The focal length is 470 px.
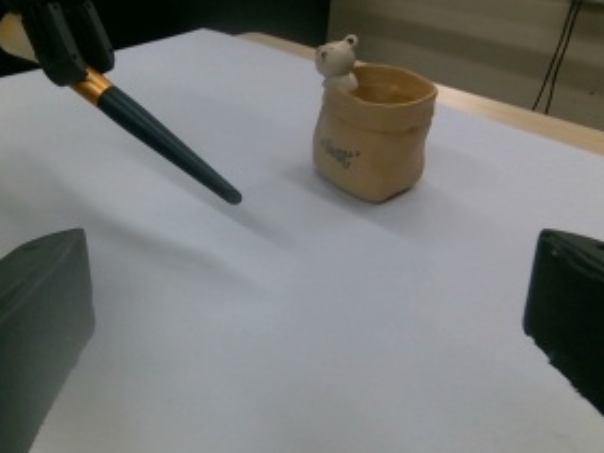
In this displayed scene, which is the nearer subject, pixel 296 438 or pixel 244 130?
pixel 296 438

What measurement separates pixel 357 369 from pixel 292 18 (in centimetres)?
132.3

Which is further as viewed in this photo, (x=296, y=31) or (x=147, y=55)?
(x=296, y=31)

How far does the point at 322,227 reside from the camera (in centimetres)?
31.8

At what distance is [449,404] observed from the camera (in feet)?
0.710

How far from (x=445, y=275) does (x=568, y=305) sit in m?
0.205

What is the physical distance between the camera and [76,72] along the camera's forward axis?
243 mm

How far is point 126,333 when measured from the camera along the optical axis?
23.9 cm

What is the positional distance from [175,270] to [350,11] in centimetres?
170.2

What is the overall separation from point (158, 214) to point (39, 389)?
0.862ft

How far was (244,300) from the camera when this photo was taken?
26.1cm

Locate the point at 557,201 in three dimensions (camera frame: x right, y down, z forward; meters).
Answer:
(0.183, -0.018, 0.351)

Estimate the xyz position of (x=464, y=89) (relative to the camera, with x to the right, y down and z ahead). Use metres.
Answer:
(0.540, -0.458, 1.592)

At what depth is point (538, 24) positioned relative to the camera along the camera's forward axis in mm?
1370

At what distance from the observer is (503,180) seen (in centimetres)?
37.4

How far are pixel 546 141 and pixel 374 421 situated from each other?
32.8 centimetres

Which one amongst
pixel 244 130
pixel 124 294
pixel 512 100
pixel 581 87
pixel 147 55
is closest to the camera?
pixel 124 294

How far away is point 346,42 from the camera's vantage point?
31.4 centimetres

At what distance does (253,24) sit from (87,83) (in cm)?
110.6

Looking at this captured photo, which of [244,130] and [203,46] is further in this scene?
[203,46]

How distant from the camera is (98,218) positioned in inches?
12.46

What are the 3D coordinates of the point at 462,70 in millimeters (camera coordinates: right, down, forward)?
(525, -515, 1567)

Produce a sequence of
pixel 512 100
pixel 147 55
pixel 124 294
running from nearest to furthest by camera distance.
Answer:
pixel 124 294 → pixel 147 55 → pixel 512 100
